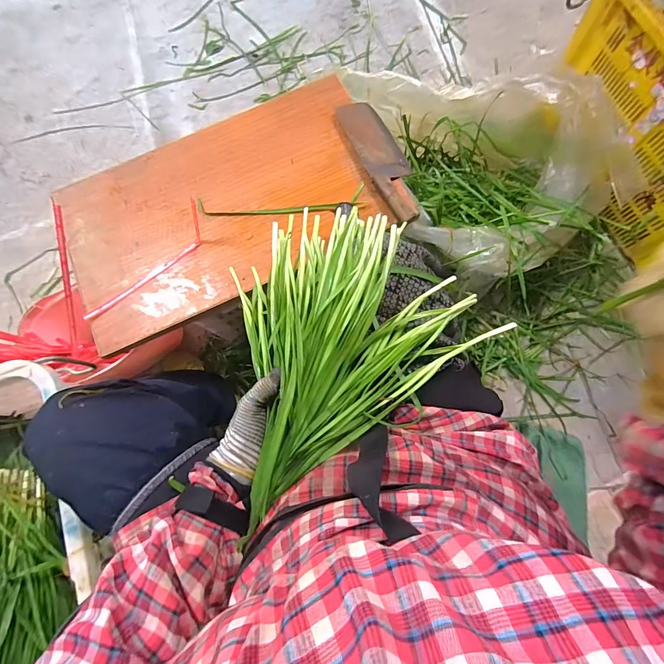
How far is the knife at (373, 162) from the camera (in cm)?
63.5
